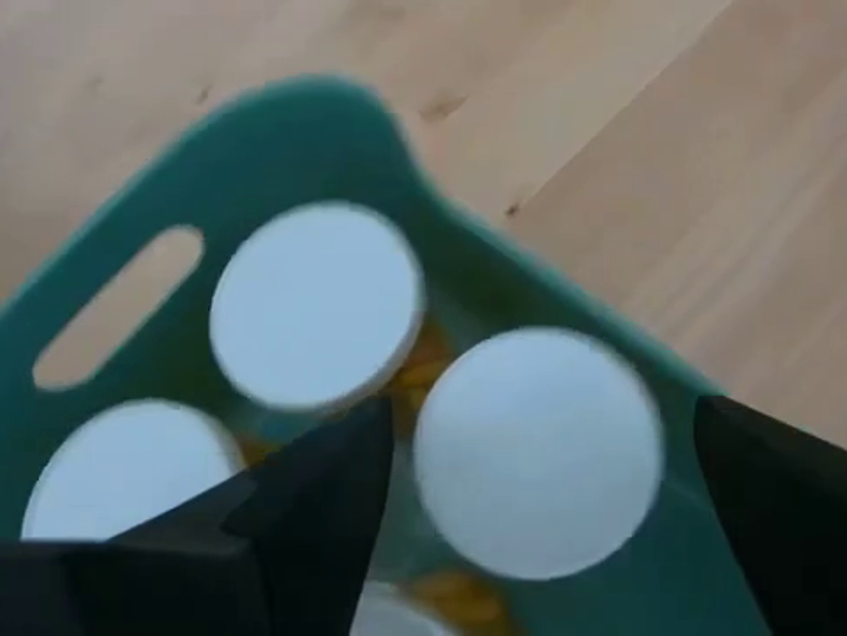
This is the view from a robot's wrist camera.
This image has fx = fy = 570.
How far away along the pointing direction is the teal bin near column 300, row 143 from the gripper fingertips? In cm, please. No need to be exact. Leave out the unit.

4

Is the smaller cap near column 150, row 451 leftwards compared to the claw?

yes

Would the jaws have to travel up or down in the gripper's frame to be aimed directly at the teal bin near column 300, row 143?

up

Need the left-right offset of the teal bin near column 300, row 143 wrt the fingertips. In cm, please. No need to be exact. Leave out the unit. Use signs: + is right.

-5

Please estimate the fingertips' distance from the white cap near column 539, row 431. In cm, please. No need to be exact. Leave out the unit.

1

